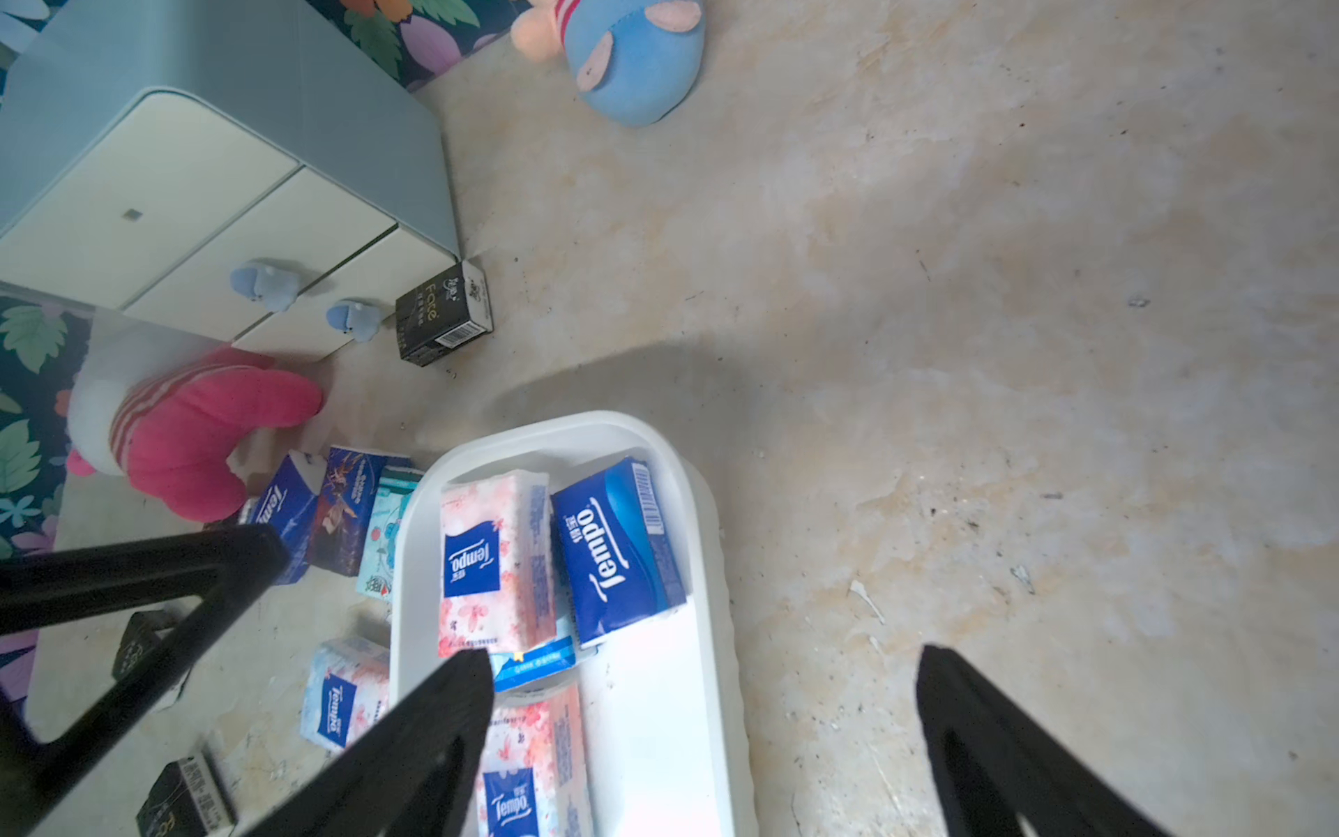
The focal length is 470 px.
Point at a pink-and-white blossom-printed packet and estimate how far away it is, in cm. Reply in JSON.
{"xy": [499, 617], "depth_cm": 20.7}
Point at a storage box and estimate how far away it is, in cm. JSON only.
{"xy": [443, 315], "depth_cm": 31.5}
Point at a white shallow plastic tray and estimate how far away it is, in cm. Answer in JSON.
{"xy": [662, 704], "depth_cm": 23.8}
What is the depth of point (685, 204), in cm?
29.2
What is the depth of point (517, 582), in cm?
20.9
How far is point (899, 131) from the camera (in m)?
0.253
